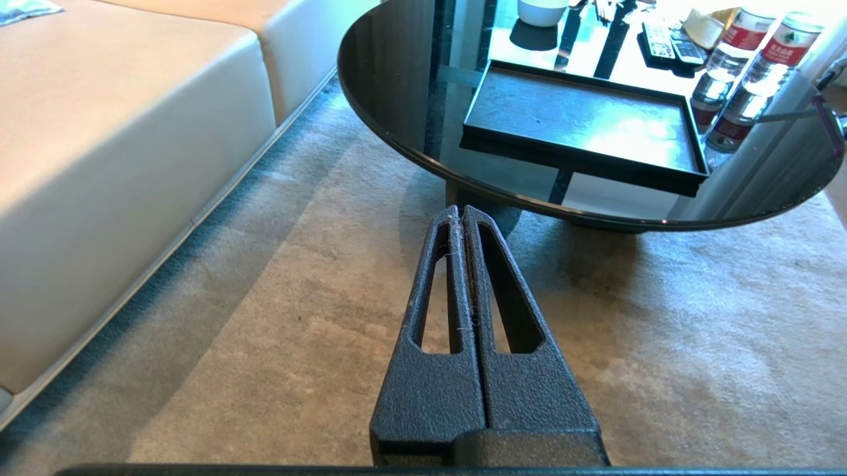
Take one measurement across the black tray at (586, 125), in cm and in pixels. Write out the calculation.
Real span ≈ 36.3 cm
Opposite edges: (472, 101), (700, 149)
Span in pixels = √((700 - 472)² + (149 - 101)²) = 233 px
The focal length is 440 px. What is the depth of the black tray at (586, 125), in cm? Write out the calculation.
Distance = focal length × real span / span in pixels = 440 × 36.3 / 233 = 68.5 cm
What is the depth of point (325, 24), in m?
1.247
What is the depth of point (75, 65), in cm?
78.6
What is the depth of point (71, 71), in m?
0.770
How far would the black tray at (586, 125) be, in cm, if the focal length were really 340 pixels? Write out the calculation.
Distance = focal length × real span / span in pixels = 340 × 36.3 / 233 = 53.0 cm
